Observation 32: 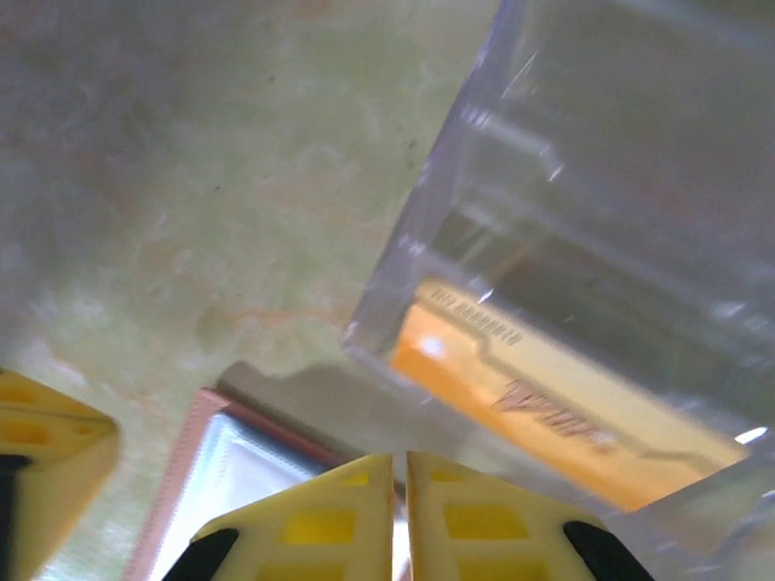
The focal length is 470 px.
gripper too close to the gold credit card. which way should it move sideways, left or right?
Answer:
Left
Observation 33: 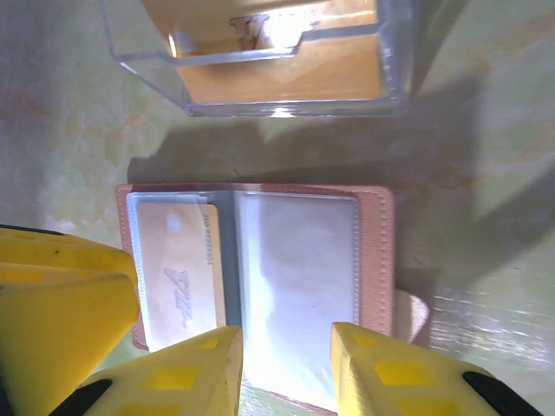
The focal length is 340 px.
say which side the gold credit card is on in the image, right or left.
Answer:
Left
